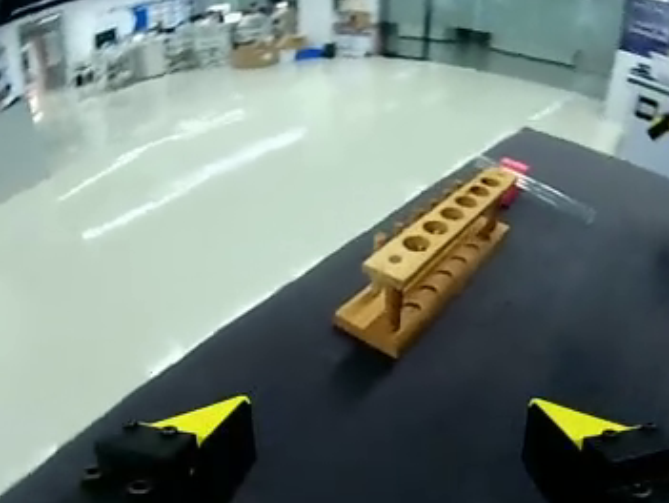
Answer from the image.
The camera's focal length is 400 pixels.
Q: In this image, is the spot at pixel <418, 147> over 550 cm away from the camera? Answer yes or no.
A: no
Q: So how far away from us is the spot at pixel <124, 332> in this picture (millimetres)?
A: 1556 mm
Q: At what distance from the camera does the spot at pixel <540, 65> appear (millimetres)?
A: 4774 mm
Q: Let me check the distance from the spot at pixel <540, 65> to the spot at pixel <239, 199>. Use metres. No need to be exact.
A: 4.78 m
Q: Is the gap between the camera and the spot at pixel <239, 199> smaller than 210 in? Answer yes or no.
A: yes
